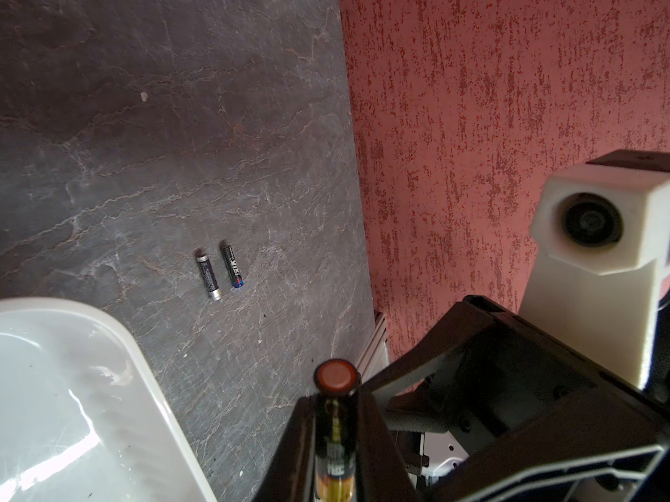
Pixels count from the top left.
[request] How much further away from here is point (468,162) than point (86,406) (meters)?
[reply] 0.408 metres
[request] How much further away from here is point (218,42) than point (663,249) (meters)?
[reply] 0.194 metres
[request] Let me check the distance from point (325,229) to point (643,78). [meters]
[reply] 0.561 metres
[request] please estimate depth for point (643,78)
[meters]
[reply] 0.450 metres
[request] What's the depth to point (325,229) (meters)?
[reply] 0.484 metres
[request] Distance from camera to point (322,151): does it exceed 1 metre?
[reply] no
